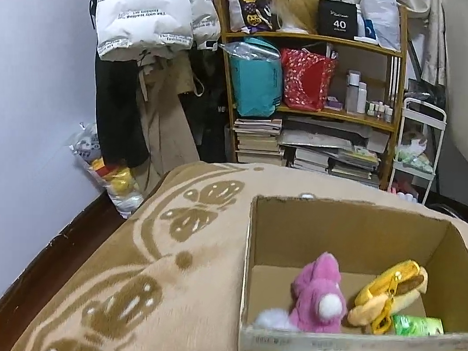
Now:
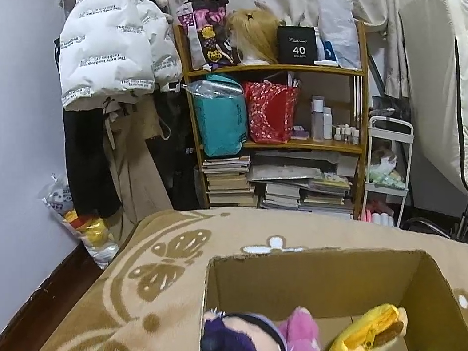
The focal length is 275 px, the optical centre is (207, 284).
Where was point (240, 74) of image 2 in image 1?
[278, 40]
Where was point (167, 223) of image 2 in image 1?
[200, 172]
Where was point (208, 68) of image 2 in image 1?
[246, 31]
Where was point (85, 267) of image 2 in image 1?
[106, 216]
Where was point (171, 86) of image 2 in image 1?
[208, 45]
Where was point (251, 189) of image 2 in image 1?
[281, 152]
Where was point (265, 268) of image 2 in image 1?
[303, 212]
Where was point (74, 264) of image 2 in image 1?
[96, 212]
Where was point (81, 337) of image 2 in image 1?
[109, 272]
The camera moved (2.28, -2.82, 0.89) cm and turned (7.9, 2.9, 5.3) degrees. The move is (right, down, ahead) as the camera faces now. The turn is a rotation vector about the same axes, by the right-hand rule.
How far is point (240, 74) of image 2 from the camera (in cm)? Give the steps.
Match in image 1: (278, 40)
Lens distortion: too large to triangulate
Depth ≈ 81.3 cm
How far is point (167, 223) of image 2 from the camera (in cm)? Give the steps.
Match in image 1: (200, 172)
Lens distortion: too large to triangulate
Depth ≈ 58.9 cm
